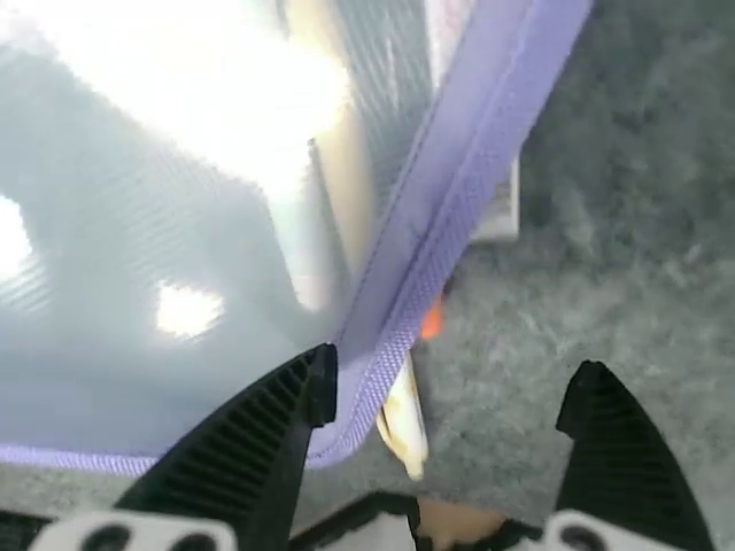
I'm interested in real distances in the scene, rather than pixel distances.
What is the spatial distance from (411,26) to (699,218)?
0.278 feet

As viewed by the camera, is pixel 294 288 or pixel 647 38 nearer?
pixel 647 38

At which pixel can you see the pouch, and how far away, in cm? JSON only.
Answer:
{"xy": [195, 195], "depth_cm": 12.2}

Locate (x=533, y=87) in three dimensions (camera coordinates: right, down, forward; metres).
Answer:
(0.029, -0.036, 0.098)

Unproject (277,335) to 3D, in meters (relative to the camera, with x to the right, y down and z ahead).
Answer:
(-0.028, 0.016, 0.143)

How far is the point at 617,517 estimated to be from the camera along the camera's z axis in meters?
0.078

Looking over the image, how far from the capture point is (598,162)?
0.121m

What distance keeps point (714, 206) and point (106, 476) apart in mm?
195

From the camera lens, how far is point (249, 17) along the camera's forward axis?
0.340ft

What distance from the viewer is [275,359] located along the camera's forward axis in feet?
0.482

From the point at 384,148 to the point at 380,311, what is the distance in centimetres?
4.0

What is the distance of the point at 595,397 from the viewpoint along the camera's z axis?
0.348ft

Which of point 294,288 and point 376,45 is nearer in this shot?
point 376,45

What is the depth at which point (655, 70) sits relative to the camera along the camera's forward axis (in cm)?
11.2

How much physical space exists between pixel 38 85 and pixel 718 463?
8.73 inches

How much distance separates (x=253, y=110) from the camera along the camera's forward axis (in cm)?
11.3

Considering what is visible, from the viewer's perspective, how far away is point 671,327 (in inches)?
5.71

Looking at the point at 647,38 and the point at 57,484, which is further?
the point at 57,484
